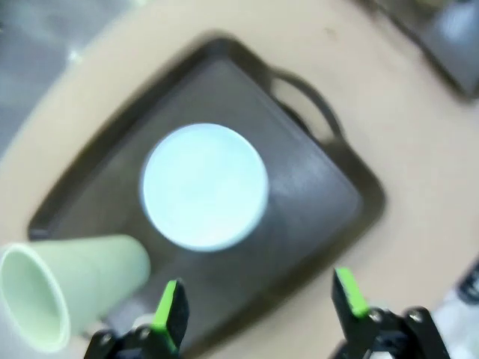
| the light blue bowl at pixel (203, 186) real width | 0.12 metres |
| farthest of the light blue bowl at pixel (203, 186) and the pale green cup at pixel (68, 287) | The light blue bowl |
